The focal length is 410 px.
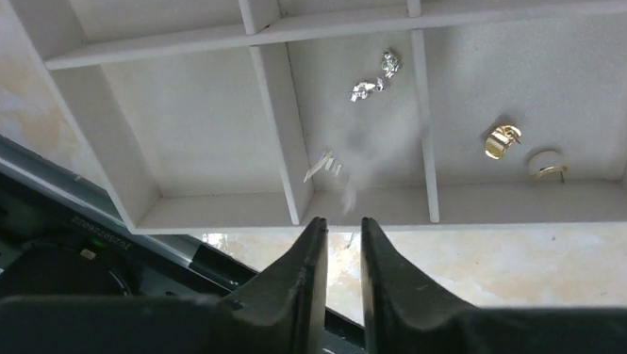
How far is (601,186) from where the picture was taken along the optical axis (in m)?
0.16

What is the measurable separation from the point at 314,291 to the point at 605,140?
14.0cm

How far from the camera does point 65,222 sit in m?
0.24

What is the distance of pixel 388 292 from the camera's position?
0.265ft

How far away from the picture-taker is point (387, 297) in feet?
0.25

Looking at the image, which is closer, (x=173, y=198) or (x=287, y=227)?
(x=287, y=227)

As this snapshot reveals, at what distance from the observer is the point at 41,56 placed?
0.492 feet

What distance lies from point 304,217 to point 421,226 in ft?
0.16

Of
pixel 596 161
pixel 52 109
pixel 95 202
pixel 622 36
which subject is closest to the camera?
pixel 622 36

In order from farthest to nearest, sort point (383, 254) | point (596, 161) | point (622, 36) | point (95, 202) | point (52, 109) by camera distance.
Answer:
point (95, 202) → point (52, 109) → point (596, 161) → point (622, 36) → point (383, 254)

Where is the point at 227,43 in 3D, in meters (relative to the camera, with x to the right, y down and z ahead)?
(-0.027, -0.043, 0.134)

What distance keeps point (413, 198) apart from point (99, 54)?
0.13 meters

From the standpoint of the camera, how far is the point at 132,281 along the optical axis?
24.3 centimetres

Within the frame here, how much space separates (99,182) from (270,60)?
0.13 m

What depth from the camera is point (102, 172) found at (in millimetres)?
178

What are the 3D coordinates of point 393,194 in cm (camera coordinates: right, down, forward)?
(3.5, 0.8, 17.6)

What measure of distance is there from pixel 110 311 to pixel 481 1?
0.14 m

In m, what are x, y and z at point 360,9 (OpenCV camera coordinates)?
(0.017, -0.058, 0.141)

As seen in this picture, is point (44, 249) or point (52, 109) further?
point (44, 249)

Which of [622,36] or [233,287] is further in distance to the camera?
[233,287]

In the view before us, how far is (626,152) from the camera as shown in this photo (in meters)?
0.15

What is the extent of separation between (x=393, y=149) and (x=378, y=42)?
4.5 cm

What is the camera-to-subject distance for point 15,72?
0.629 ft
